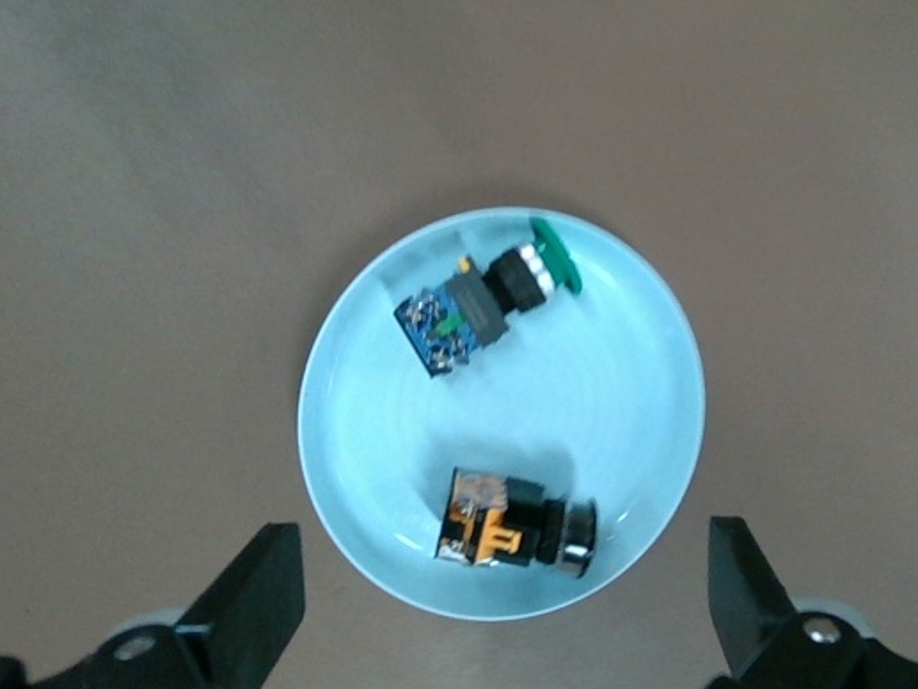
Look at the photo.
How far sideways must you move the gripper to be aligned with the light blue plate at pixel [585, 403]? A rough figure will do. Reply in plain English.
Lining my fingers up with the light blue plate takes a sideways move of 1 in to the right.

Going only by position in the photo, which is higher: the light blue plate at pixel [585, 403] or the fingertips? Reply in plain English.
In the photo, the light blue plate at pixel [585, 403] appears higher than the fingertips.

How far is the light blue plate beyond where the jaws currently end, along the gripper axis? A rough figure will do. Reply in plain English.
Along the gripper's pointing direction, the light blue plate lies ahead of the fingertips by 7 in.

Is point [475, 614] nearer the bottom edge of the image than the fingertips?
Yes.

